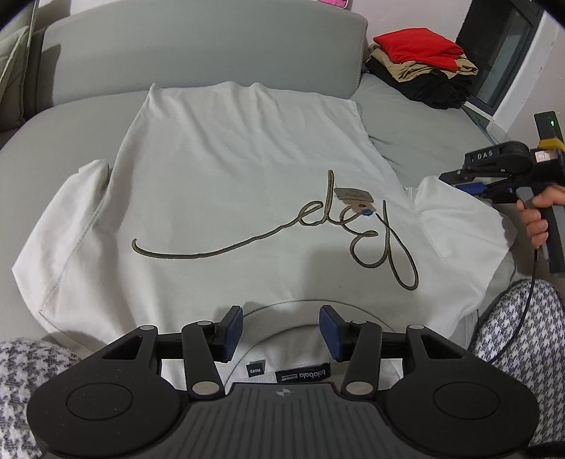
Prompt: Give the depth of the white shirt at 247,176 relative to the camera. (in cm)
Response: 29.1

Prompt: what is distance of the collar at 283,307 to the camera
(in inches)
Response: 7.6

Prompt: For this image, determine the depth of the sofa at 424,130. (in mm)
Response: 394

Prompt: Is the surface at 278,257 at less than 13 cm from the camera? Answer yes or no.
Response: No.

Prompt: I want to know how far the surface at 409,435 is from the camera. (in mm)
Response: 42

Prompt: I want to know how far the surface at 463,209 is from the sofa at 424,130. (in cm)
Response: 20.1

